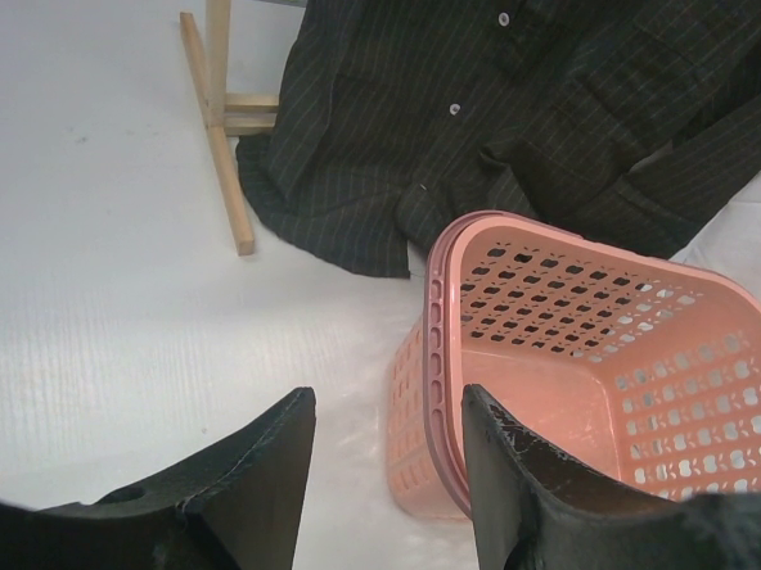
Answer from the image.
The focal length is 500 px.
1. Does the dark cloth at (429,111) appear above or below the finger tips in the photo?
above
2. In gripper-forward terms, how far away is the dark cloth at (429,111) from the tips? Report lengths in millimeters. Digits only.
429
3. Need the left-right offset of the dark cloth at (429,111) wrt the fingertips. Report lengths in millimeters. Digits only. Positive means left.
-27
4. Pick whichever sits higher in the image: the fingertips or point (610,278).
point (610,278)
